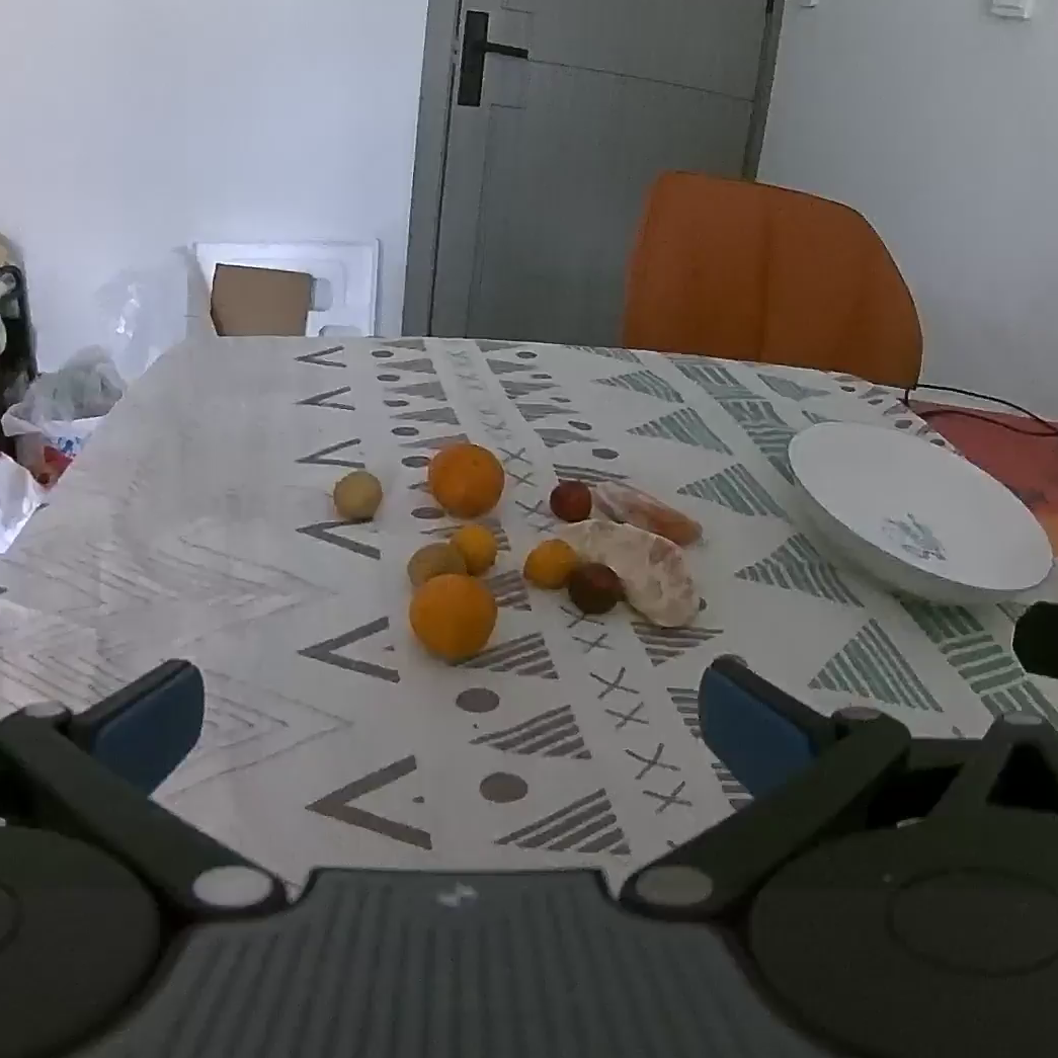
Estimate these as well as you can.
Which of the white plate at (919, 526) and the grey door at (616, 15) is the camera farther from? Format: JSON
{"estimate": "grey door"}
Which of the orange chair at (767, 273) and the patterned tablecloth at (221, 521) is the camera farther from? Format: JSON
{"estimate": "orange chair"}
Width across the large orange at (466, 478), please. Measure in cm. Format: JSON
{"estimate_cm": 4.5}
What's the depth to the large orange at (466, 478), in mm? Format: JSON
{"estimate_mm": 413}
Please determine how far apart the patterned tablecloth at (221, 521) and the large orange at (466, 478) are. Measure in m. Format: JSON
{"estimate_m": 0.136}
